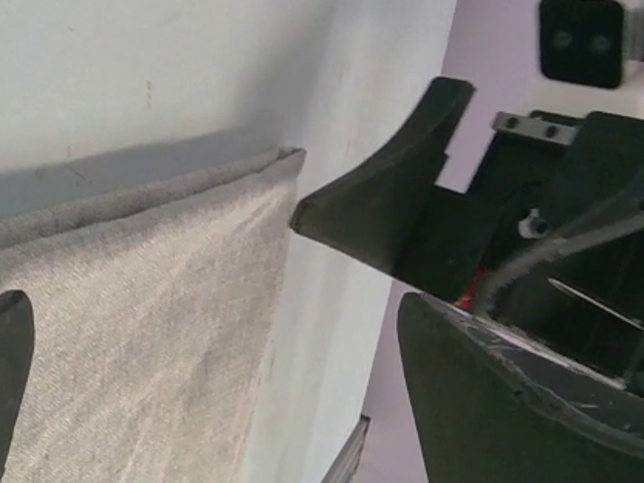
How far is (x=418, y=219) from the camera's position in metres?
0.331

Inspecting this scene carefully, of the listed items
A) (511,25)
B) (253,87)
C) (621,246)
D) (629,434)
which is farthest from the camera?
(511,25)

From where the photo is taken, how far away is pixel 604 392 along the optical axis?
3.80 inches

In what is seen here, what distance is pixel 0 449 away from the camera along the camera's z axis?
0.120 metres

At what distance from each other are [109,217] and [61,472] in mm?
96

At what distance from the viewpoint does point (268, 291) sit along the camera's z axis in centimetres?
36.5

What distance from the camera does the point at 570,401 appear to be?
0.295ft

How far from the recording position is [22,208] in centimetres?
17.0

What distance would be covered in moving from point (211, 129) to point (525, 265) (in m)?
0.124

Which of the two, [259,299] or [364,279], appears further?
[364,279]

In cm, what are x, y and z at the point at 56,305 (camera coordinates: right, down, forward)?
(-8.0, 1.9, 19.1)

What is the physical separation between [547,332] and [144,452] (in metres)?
0.171

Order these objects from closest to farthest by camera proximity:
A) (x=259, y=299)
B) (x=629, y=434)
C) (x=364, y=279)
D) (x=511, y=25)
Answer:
1. (x=629, y=434)
2. (x=259, y=299)
3. (x=364, y=279)
4. (x=511, y=25)

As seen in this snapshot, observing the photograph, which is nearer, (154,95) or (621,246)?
(154,95)

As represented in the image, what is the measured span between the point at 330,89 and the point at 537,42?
0.345ft

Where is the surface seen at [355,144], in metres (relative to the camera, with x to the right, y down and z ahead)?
(0.020, -0.064, 0.449)

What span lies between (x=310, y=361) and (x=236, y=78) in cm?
29.2

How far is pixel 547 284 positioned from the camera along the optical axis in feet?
0.765

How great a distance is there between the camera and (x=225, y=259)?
302 mm

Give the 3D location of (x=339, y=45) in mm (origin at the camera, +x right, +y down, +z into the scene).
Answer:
(8, -107, 364)

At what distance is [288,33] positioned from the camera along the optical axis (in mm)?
298

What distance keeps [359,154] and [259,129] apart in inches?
6.96
